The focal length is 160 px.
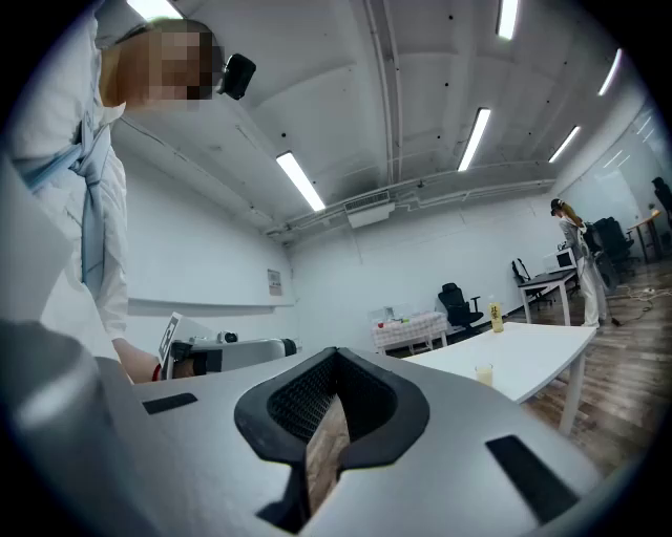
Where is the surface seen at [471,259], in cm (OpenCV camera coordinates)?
(280.1, -21.7, 271.5)

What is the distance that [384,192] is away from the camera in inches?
101.30

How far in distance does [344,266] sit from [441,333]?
2.221m

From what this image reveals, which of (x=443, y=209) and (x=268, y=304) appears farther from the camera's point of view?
(x=443, y=209)

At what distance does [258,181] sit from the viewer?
2.135 meters

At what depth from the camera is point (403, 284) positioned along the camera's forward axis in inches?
119.47

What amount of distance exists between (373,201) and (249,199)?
2091 millimetres

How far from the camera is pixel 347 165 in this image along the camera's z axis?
92.73 inches

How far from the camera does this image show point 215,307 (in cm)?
180.5

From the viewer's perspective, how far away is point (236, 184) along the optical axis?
1.944m

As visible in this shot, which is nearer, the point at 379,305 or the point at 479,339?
the point at 479,339

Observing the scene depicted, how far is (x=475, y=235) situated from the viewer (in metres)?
2.766

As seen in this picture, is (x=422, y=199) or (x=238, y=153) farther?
(x=422, y=199)

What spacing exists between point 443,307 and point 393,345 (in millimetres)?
1251

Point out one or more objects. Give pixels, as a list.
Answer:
- cup (483, 374)

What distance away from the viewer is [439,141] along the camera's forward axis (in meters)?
2.132

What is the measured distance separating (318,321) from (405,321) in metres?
1.945

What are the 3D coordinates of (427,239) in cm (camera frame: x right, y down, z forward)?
(191.5, -64.4, 306.2)
